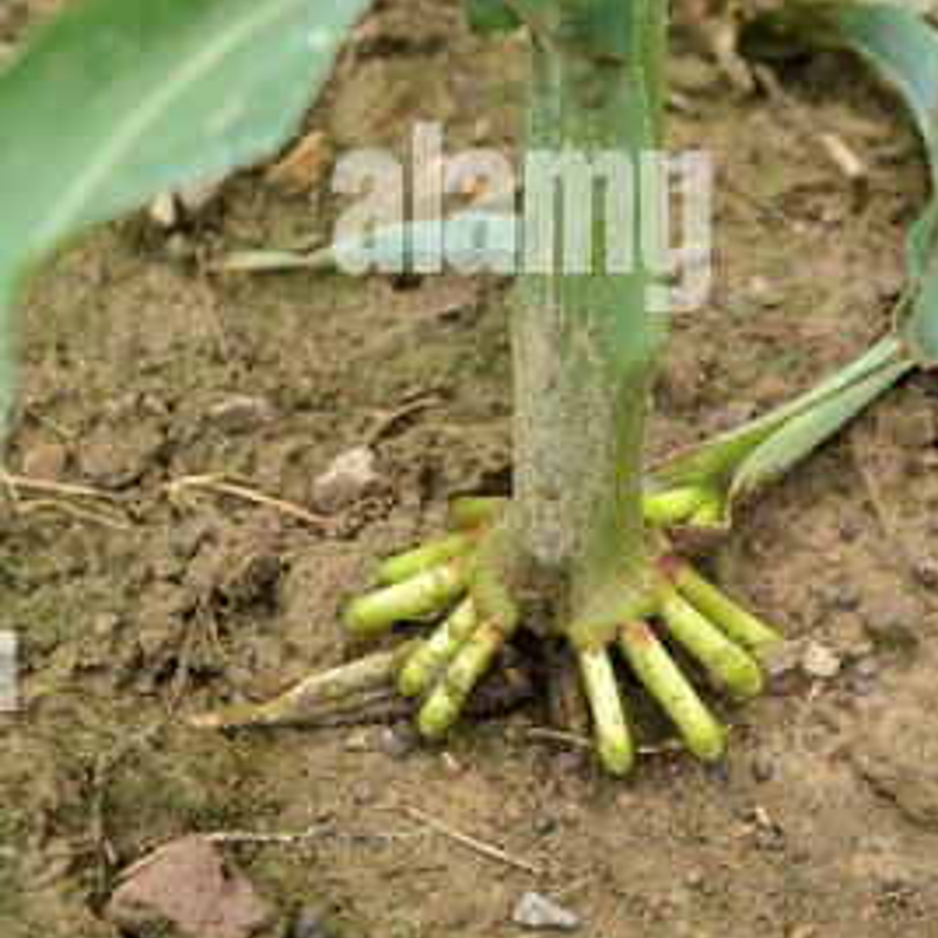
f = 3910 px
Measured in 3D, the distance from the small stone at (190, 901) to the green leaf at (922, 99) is 224 millimeters.
